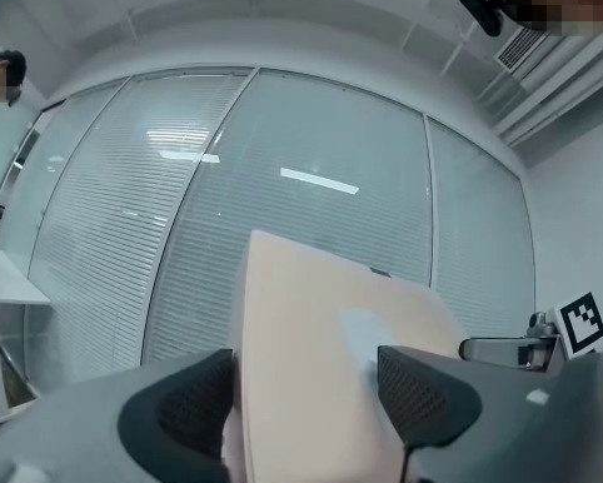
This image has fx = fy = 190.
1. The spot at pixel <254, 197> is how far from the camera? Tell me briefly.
74.4 cm from the camera.
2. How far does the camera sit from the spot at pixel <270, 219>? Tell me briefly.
The camera is 72.3 cm from the spot at pixel <270, 219>.
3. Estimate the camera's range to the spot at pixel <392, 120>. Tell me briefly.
96.3 cm.
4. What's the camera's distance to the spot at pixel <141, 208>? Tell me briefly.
Approximately 69.0 cm.
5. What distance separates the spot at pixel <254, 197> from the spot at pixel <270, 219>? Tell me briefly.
Around 11.9 cm.
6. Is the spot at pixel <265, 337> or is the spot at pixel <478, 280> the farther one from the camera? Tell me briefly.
That would be the spot at pixel <478, 280>.
